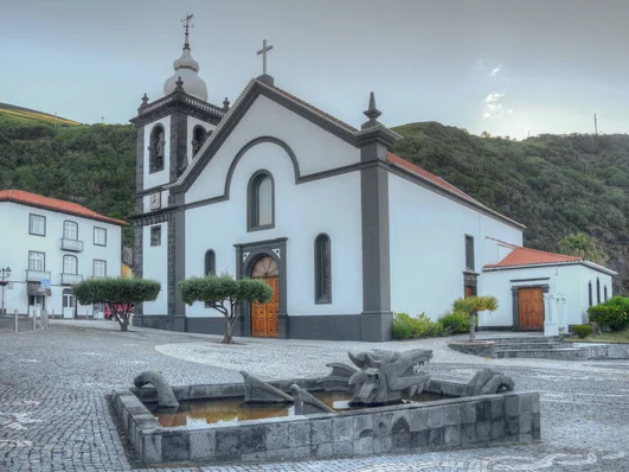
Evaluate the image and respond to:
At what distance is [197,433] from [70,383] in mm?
5402

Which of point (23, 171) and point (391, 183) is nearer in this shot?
point (391, 183)

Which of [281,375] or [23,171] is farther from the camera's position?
[23,171]

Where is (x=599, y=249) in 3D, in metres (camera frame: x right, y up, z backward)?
(24.97, -1.19, -54.49)

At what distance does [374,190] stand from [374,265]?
245 centimetres

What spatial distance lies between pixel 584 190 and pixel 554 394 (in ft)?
230

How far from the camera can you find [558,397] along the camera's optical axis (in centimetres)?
944

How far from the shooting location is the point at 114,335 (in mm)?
20453

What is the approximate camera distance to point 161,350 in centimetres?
1552

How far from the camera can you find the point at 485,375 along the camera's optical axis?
22.0 feet

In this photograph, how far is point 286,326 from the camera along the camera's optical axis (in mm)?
22160

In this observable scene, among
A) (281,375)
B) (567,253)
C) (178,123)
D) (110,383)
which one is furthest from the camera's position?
(567,253)

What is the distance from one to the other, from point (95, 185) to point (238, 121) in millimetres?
46404

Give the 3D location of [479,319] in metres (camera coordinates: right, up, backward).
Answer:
(7.39, -3.75, -27.88)

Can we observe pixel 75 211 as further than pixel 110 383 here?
Yes

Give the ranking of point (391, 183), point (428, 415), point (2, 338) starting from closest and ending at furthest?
point (428, 415) < point (2, 338) < point (391, 183)

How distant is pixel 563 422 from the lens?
738cm

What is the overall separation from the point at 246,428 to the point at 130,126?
7846cm

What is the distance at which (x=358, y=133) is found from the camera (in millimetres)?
20507

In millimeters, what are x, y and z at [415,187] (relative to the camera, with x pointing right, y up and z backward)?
(3729, 1778, -22978)

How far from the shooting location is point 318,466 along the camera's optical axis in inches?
195

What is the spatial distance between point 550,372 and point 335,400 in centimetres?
750

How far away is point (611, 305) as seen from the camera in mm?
24216
